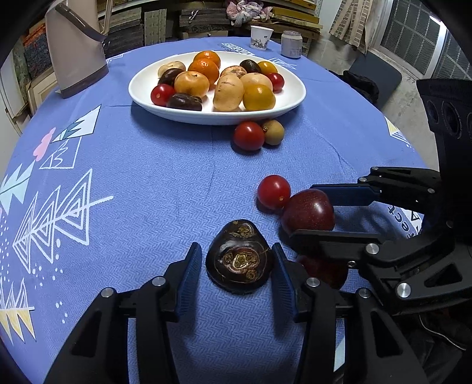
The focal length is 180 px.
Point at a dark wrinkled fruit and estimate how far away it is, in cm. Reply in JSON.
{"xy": [239, 259], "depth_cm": 10.5}
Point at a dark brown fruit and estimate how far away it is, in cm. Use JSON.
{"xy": [309, 209], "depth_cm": 11.4}
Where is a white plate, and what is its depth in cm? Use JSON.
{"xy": [292, 95], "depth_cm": 22.4}
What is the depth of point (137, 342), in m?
0.041
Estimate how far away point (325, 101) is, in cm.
26.9
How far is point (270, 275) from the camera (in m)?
0.120
